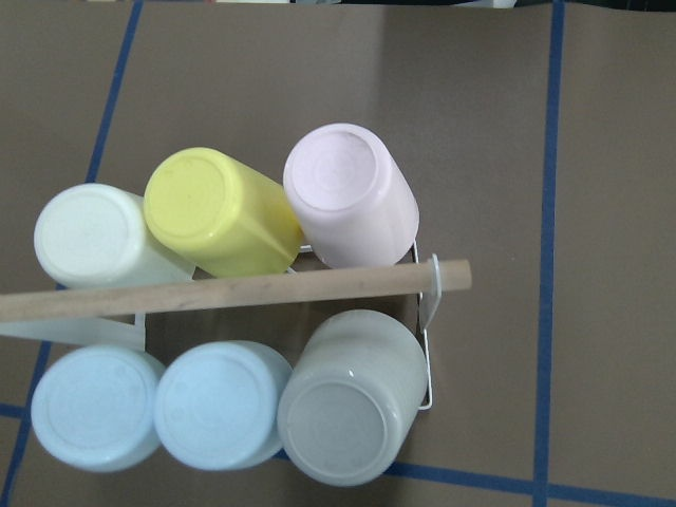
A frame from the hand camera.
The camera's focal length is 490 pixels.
Q: Tell me if the yellow cup at 212,208 is wider than 2.5 centimeters. Return a boolean.
A: True
Q: How much does the yellow cup at 212,208 measure along its longest side? A rough figure will do.
A: I'd guess 10 centimeters.
